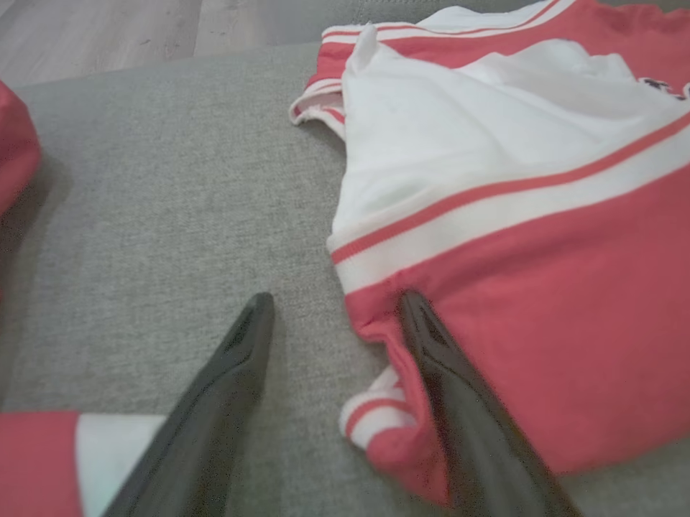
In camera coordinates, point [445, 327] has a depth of 8.6 cm.
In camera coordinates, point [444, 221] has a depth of 9.9 cm.
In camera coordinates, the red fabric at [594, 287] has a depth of 9.2 cm.
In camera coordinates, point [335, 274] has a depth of 10.5 cm.
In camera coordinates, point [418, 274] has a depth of 9.8 cm.
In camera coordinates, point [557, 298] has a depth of 9.1 cm.
